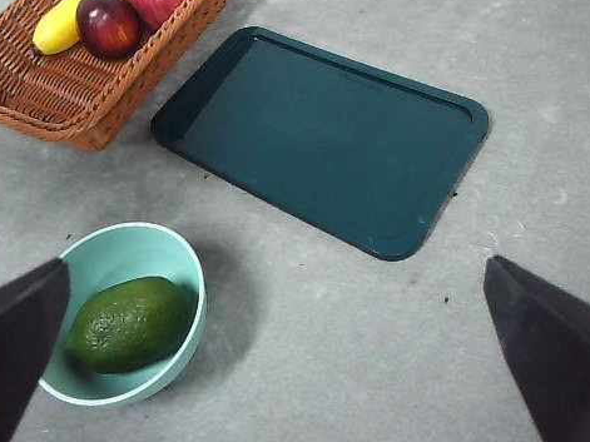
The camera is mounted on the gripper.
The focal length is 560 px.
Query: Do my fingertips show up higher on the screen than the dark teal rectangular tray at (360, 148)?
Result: No.
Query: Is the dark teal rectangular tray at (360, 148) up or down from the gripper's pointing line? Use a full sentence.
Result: For pointing at the dark teal rectangular tray at (360, 148), the required vertical shift in the tool frame is down.
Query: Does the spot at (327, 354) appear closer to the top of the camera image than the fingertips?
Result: No.
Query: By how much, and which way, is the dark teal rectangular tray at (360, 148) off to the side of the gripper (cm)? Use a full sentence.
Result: Measured left/right from the fingertips, the dark teal rectangular tray sits 6.9 cm to the right.
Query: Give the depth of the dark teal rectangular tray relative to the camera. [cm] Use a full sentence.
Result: The scene depth at the dark teal rectangular tray is 46.9 cm.
